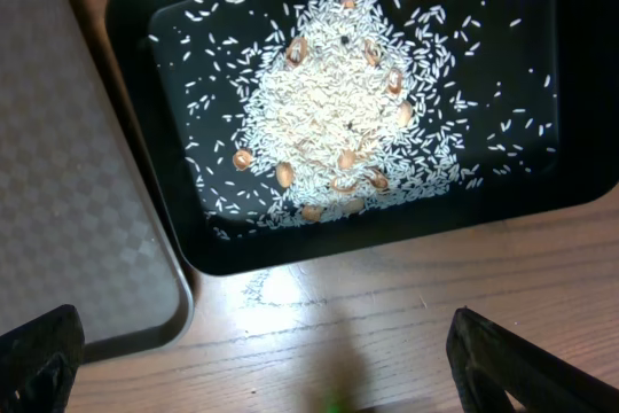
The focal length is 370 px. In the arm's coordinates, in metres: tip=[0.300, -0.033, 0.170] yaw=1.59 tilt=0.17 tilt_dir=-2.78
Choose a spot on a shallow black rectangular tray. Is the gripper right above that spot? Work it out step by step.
Shallow black rectangular tray: pixel (586, 30)
Where the gripper would land: (276, 187)
Error right in the image ≈ 0.176 m
Error up in the image ≈ 0.100 m
Image right, in the arm's axes = (cos(yaw), sin(yaw)) = (cos(1.59), sin(1.59)) = (-0.019, 1.000)
Image up, in the arm's axes = (-sin(yaw), cos(yaw)) = (-1.000, -0.019)
Move = error right × image right + error up × image up = 0.176 × (-0.019, 1.000) + 0.100 × (-1.000, -0.019) = (-0.103, 0.174) m
New position = tip + move = (0.300, -0.033) + (-0.103, 0.174) = (0.197, 0.141) m
Length of the move = √((-0.103)² + 0.174²) = 0.202 m
Lined up (within 0.02 m)? 0.202 ≥ 0.02, so no
